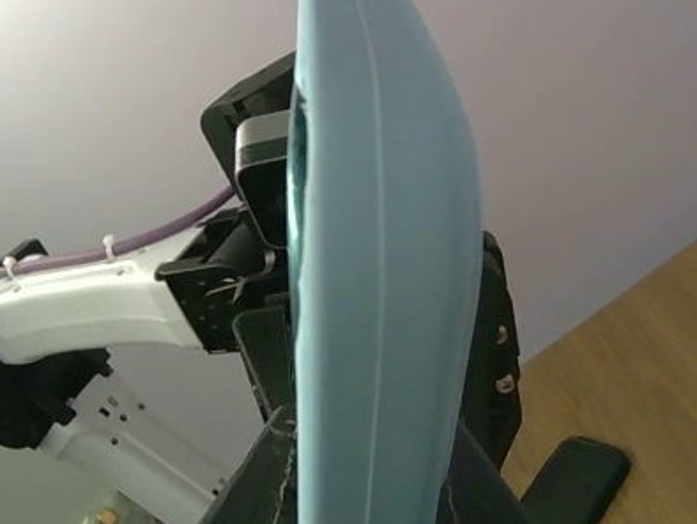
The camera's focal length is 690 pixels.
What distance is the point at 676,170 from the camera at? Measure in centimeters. 76.7 cm.
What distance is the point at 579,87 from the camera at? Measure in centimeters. 73.5 cm.
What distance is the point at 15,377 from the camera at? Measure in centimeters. 48.9 cm.
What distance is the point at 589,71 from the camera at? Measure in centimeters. 72.9 cm.
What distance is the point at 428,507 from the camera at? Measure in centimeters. 6.6 cm.
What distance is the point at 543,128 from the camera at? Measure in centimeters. 75.1 cm.
